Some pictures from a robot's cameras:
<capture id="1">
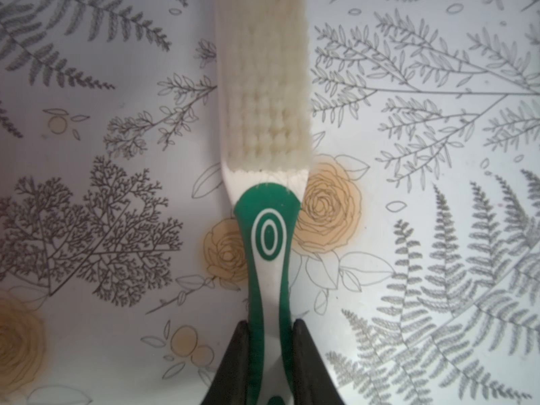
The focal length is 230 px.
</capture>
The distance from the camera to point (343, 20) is 10.2 centimeters.
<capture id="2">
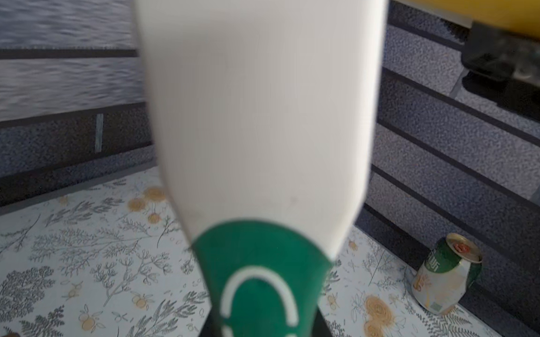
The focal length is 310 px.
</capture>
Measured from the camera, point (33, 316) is 35.7 centimeters away.
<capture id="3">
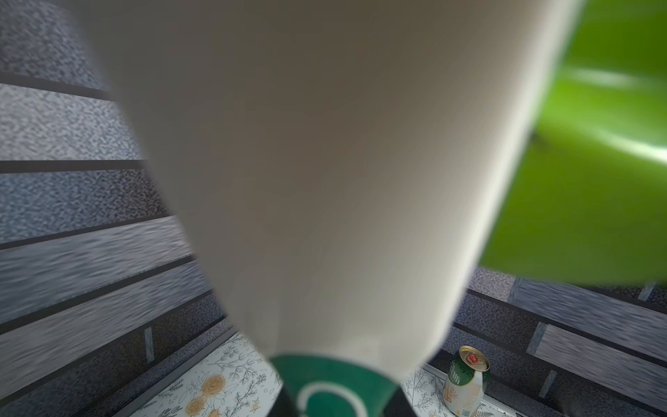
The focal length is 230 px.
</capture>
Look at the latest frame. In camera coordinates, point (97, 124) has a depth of 30.0 centimeters.
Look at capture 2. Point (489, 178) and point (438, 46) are 23.3 centimeters apart.
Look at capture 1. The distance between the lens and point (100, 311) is 9.7 centimeters.
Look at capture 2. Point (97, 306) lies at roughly 38.6 centimeters from the camera.
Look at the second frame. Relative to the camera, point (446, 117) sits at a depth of 57.8 centimeters.
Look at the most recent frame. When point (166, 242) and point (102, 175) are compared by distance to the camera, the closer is point (102, 175).
